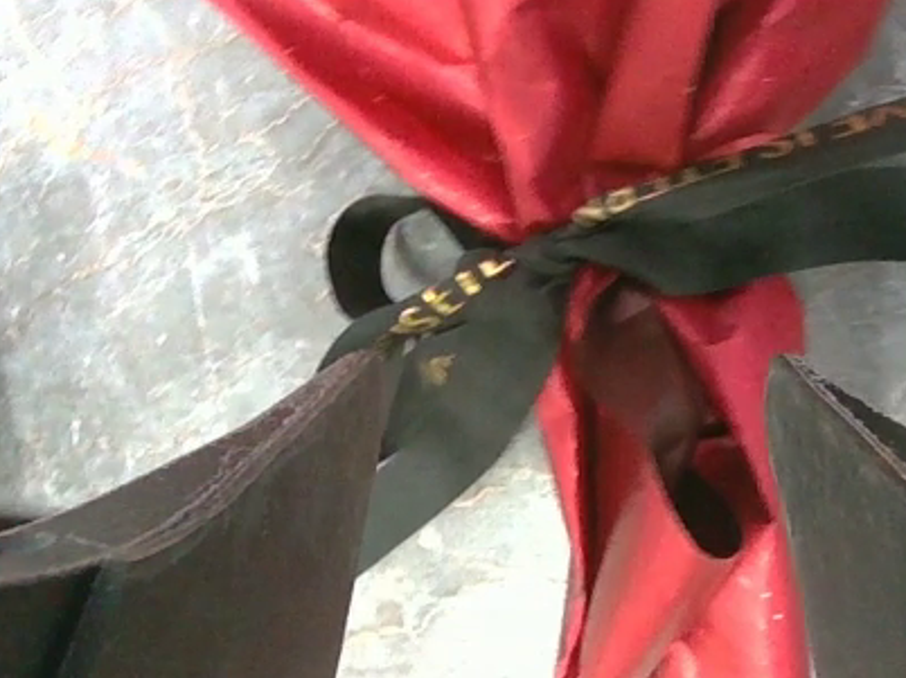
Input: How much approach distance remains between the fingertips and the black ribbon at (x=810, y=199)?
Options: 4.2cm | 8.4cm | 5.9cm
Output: 5.9cm
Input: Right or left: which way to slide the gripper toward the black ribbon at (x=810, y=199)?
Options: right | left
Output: right
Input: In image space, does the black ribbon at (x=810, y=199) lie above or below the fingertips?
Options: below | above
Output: above
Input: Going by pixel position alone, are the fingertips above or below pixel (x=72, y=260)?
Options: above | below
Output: below
